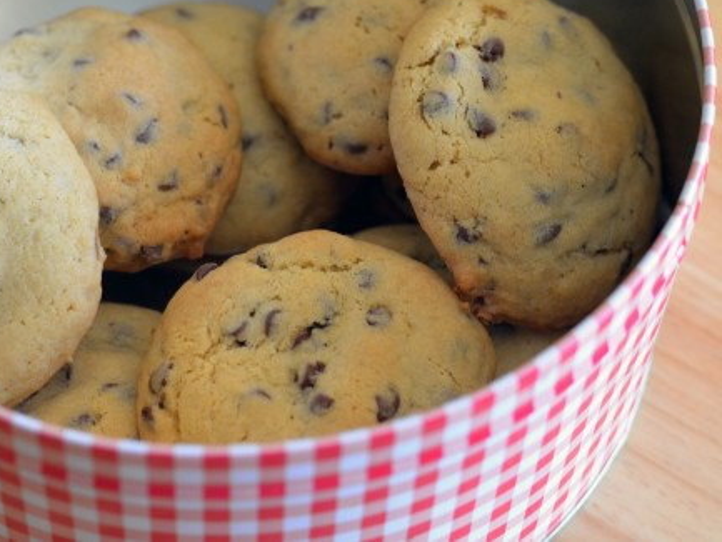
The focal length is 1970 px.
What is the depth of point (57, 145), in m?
0.42
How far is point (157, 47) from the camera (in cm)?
45.4
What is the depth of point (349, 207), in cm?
49.1
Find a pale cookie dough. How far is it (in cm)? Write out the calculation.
Location: (307, 344)
Edges: (140, 371), (481, 324)
Size in pixels = √((481 - 140)² + (371 - 324)²) = 344 px
Real size ≈ 7.0 cm
Distance from the camera = focal length · real size / size in pixels = 1970 · 7.0 / 344 = 40.1 cm
